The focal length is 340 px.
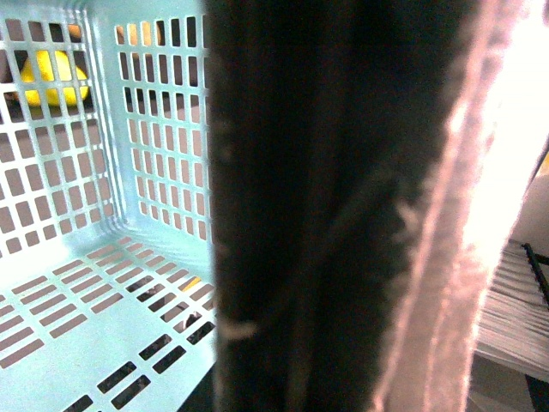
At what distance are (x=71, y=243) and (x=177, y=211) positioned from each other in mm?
102

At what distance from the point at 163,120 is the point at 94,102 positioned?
66mm

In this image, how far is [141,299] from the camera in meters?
0.28

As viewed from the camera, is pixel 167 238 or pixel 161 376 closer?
pixel 161 376

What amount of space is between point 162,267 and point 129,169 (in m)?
0.10

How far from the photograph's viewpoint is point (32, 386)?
210 millimetres

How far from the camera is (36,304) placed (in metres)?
0.26

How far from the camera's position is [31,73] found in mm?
261

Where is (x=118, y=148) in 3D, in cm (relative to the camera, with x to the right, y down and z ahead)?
(-14.6, -5.8, 32.0)

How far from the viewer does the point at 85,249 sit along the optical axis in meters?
0.32

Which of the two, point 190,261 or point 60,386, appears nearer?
point 60,386

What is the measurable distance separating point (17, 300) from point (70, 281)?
38mm

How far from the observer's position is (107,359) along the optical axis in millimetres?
227

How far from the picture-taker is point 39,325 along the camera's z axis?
0.24 meters

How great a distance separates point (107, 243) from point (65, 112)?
129 mm

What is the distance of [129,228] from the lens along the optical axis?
13.65 inches

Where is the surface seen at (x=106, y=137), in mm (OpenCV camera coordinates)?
(-153, -67, 311)

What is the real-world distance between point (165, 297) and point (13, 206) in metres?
0.14

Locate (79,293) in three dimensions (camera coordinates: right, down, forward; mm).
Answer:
(-159, 67, 277)

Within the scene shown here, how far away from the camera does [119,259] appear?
31.8 cm

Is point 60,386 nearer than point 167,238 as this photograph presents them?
Yes
